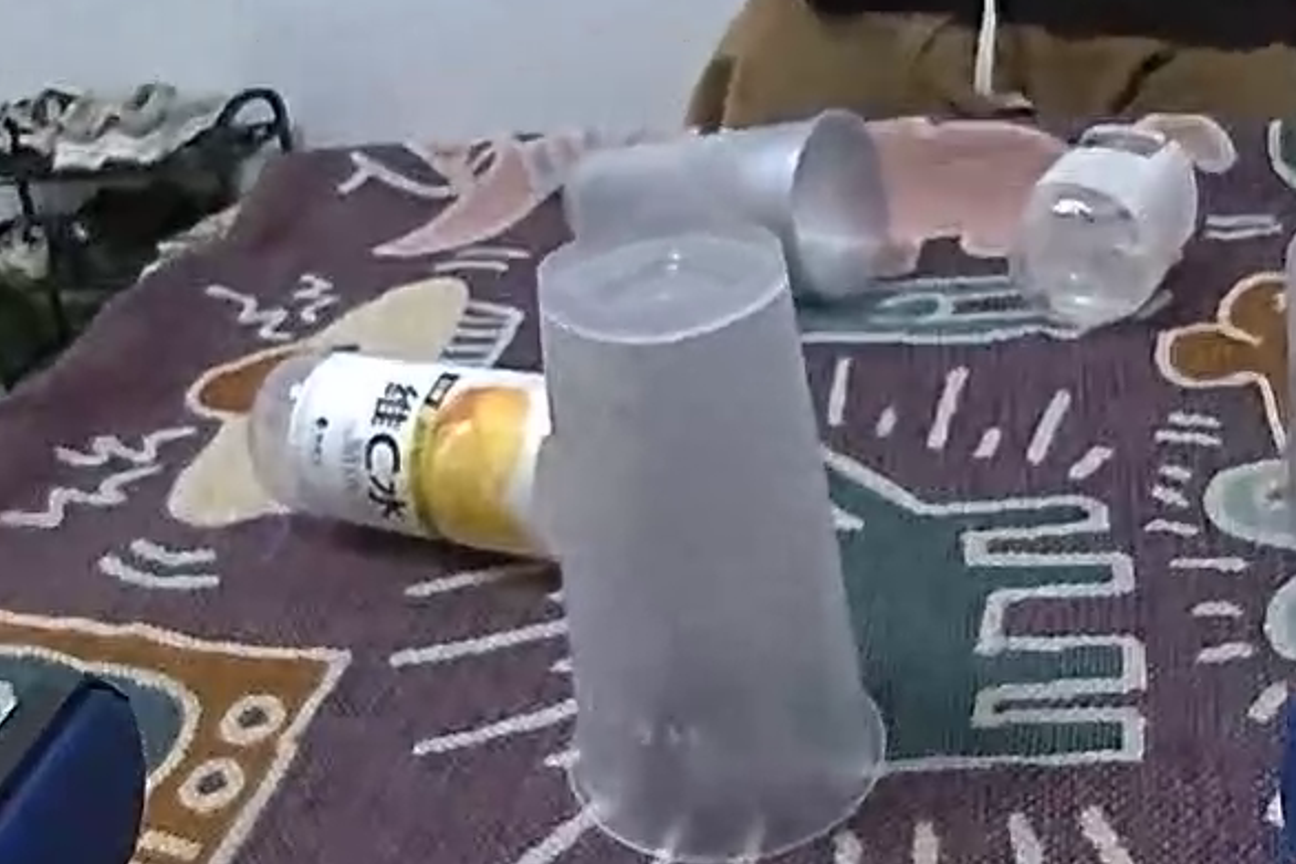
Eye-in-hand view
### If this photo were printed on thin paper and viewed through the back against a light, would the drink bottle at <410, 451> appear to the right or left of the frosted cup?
right

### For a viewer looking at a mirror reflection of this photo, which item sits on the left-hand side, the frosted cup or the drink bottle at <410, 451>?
the frosted cup

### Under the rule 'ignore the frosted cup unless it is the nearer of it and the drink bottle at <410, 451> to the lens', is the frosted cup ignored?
no

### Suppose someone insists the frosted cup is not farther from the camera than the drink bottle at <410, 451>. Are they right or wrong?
right

